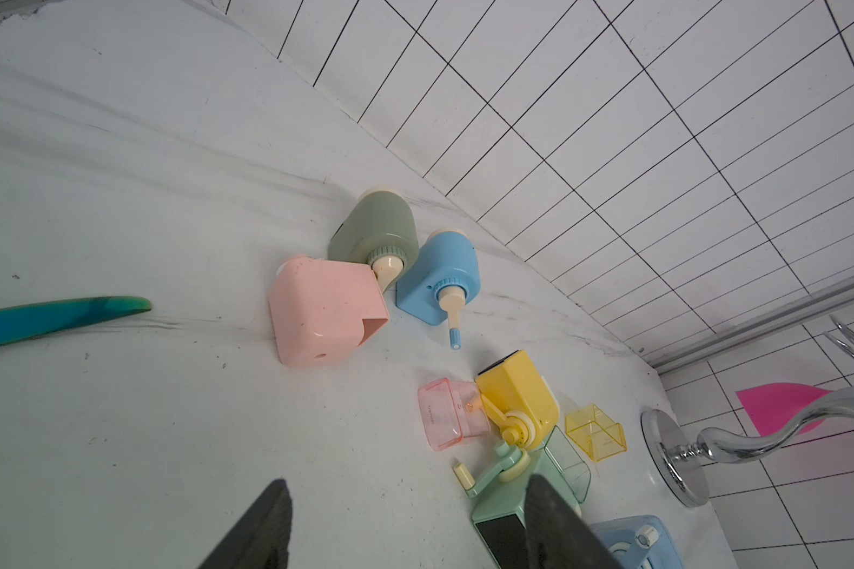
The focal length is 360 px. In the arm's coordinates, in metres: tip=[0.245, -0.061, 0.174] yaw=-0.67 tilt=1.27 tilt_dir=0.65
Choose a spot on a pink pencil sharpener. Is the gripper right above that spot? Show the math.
Pink pencil sharpener: at (325, 310)
Going straight down, the gripper lands at: (201, 554)
Gap right in the picture ~ 0.024 m
Gap up in the picture ~ 0.126 m
Picture right, in the arm's axes = (cos(yaw), sin(yaw)) = (cos(-0.67), sin(-0.67)) = (0.784, -0.621)
Picture up, in the arm's axes = (-sin(yaw), cos(yaw)) = (0.621, 0.784)
Move = gap right * picture right + gap up * picture up = 0.024 * (0.784, -0.621) + 0.126 * (0.621, 0.784) = (0.097, 0.084) m
Target = tip + move = (0.245, -0.061) + (0.097, 0.084) = (0.342, 0.023) m
Length of the move = sqrt(0.097**2 + 0.084**2) = 0.128 m
Lined up (within 0.02 m)? 0.128 >= 0.02, so no
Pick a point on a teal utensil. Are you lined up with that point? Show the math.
Teal utensil: at (1, 327)
Going straight down, the gripper lands at: (201, 554)
Gap right in the picture ~ -0.123 m
Gap up in the picture ~ 0.078 m
Picture right, in the arm's axes = (cos(yaw), sin(yaw)) = (cos(-0.67), sin(-0.67)) = (0.784, -0.621)
Picture up, in the arm's axes = (-sin(yaw), cos(yaw)) = (0.621, 0.784)
Move = gap right * picture right + gap up * picture up = -0.123 * (0.784, -0.621) + 0.078 * (0.621, 0.784) = (-0.048, 0.138) m
Target = tip + move = (0.245, -0.061) + (-0.048, 0.138) = (0.197, 0.077) m
Length of the move = sqrt((-0.048)**2 + 0.138**2) = 0.146 m
Lined up (within 0.02 m)? 0.146 >= 0.02, so no
